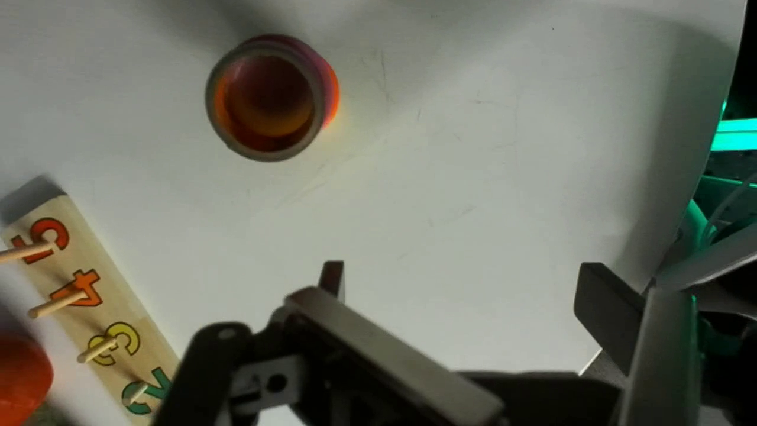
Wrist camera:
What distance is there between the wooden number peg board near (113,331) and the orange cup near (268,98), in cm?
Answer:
22.9 cm
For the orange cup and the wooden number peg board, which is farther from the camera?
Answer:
The wooden number peg board
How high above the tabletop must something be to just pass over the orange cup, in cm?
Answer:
11.4 cm
